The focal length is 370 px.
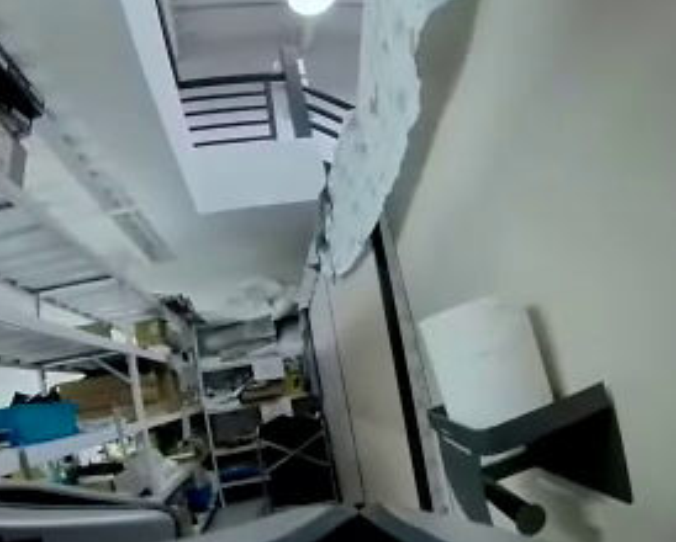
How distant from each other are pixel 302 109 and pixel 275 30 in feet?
7.325

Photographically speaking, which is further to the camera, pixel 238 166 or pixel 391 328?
pixel 238 166

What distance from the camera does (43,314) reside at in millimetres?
2027

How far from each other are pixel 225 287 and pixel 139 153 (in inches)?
70.16

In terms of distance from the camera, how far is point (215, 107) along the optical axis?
3324 millimetres

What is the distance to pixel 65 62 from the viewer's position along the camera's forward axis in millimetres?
1394

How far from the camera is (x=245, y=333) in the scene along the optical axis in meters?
3.572

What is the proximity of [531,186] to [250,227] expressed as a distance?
307.5 centimetres

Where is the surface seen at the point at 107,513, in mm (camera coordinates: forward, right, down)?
(121, -96, 95)

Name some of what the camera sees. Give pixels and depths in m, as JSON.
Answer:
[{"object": "roll", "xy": [487, 358], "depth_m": 0.275}]

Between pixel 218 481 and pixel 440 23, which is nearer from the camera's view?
pixel 440 23

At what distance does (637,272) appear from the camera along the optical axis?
0.615ft

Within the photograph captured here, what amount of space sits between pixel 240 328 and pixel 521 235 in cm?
349.7

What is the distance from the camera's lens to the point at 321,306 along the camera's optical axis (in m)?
2.057

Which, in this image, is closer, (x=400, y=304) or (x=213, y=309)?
(x=400, y=304)

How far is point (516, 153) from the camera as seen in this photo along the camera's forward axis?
1.015 feet

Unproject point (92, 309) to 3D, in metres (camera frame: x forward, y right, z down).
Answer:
(2.484, -1.784, 0.233)

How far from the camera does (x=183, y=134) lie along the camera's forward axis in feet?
8.329
